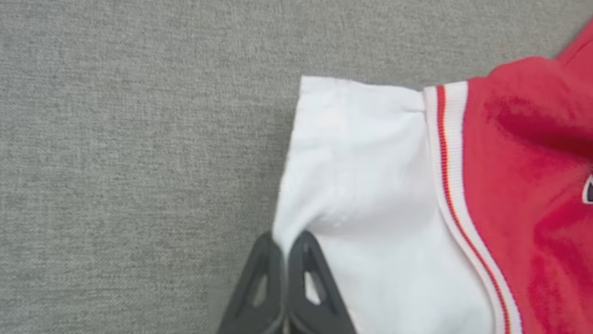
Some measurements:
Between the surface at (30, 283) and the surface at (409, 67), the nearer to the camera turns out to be the surface at (30, 283).
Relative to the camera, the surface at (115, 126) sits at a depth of 160 millimetres.
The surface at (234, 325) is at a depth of 75 millimetres.
